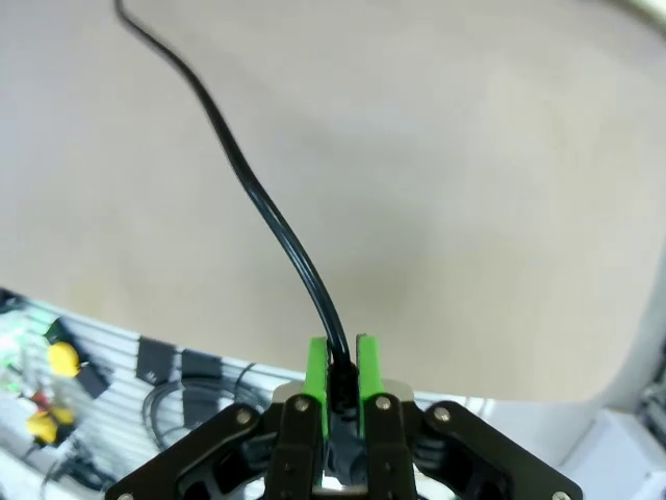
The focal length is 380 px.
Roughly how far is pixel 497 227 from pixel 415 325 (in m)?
0.111

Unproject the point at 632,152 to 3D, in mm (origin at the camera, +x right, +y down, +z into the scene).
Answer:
(284, -100, 267)

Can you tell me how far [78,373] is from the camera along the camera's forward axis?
1.707ft

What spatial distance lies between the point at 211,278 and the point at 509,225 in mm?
263

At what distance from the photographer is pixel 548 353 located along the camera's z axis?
1.069 ft

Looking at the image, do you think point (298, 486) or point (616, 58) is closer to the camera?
point (298, 486)

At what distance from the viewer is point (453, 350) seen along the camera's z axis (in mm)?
329

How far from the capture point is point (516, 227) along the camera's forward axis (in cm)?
29.5

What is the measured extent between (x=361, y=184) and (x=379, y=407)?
0.717ft

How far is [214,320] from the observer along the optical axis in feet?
1.093

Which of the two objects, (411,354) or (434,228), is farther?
(411,354)

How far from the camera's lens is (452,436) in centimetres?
9.0

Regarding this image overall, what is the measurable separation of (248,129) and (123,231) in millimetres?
154

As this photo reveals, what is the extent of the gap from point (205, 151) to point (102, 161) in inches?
4.34

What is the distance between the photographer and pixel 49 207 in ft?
1.031

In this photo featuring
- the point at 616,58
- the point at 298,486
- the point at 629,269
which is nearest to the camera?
the point at 298,486

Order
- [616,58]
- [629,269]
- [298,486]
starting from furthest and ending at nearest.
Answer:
1. [629,269]
2. [616,58]
3. [298,486]

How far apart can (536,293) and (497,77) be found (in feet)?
0.632

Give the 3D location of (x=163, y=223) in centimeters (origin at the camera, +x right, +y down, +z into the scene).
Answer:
(-15.1, -3.0, 31.2)

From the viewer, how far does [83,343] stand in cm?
52.6

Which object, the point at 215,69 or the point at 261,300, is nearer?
the point at 215,69

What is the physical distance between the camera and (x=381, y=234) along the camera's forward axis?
0.998ft

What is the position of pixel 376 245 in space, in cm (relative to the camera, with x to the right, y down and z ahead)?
(3.5, -1.0, 30.7)
